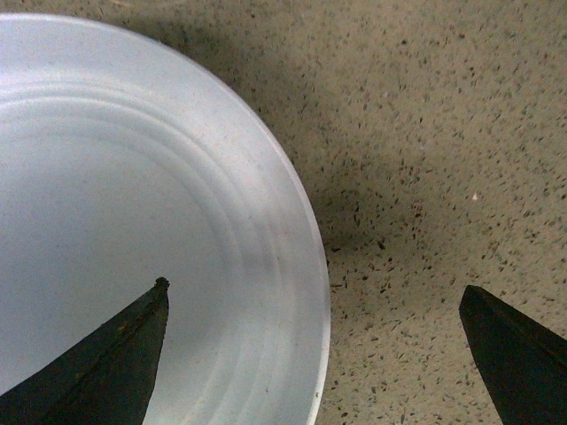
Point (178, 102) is 2 cm above the work surface.
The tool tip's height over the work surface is 5 cm.
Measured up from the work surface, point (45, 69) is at 2 cm.
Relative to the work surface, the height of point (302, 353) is 2 cm.
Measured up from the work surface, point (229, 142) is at 2 cm.
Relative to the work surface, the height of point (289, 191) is 3 cm.
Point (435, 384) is 0 cm above the work surface.
